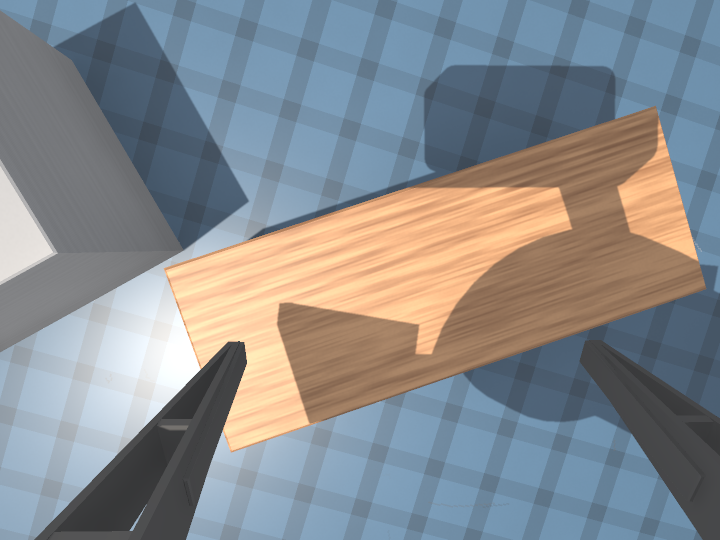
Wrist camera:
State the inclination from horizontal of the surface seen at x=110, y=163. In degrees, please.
90
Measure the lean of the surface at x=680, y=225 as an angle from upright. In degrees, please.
90
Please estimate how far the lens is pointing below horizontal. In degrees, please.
86
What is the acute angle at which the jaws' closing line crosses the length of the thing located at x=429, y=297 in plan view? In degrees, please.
18
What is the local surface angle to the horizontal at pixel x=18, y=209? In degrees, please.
0
